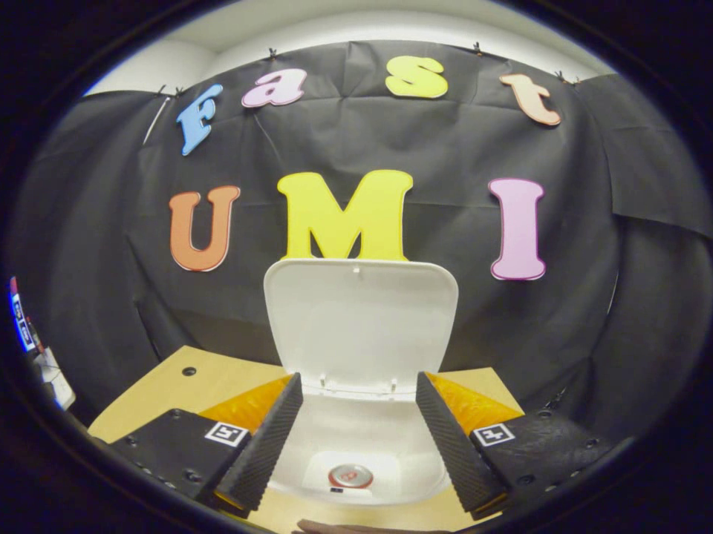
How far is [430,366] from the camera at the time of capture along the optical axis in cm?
24.9

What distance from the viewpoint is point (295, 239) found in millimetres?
623

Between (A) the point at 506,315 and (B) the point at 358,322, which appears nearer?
(B) the point at 358,322

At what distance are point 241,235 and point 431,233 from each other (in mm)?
529

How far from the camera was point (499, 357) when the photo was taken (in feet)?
2.04

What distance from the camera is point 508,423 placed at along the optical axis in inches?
2.37

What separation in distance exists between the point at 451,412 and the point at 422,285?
142 millimetres

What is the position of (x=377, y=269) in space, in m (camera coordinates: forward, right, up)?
(0.217, 0.019, -0.003)

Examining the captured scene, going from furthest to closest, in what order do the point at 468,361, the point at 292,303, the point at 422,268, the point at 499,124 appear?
1. the point at 468,361
2. the point at 499,124
3. the point at 292,303
4. the point at 422,268

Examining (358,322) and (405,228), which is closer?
(358,322)

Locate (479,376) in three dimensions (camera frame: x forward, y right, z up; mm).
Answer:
(625, 400, -403)

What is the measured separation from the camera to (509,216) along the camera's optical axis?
20.04 inches

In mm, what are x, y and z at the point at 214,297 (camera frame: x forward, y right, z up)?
(668, -462, -109)

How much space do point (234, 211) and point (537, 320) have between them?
3.260ft

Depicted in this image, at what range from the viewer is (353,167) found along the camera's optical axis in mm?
571

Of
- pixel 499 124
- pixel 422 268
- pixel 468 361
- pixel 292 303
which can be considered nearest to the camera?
pixel 422 268

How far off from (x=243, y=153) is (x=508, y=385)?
1249 mm

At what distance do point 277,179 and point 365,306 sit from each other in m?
0.54

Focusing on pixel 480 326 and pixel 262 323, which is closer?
pixel 480 326

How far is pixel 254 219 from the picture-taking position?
24.47 inches

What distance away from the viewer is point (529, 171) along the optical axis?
1.547 ft

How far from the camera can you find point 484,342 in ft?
2.00

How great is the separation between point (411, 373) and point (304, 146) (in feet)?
2.14
